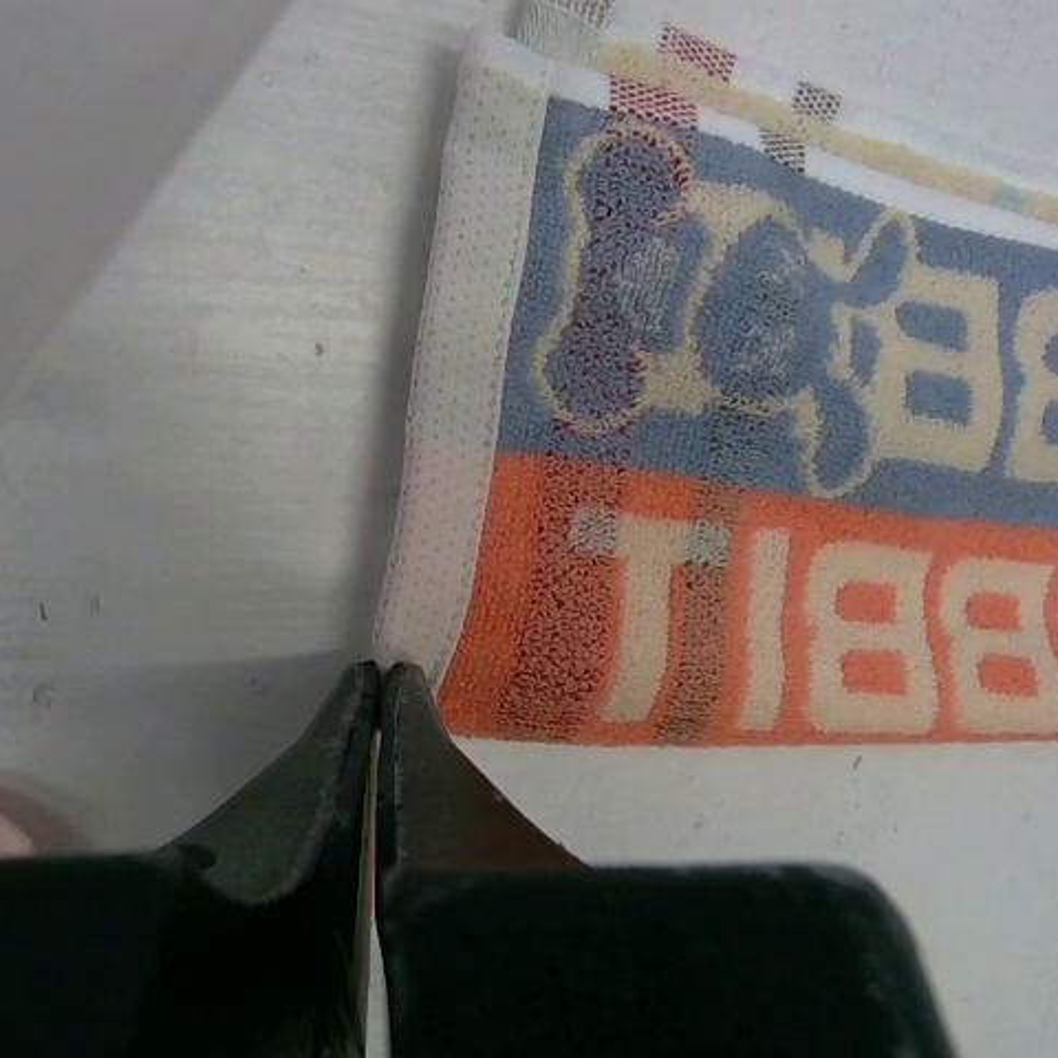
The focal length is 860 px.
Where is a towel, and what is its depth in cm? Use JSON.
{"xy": [765, 452], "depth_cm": 16.3}
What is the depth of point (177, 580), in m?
0.141
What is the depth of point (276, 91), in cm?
13.5
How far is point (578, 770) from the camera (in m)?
0.169
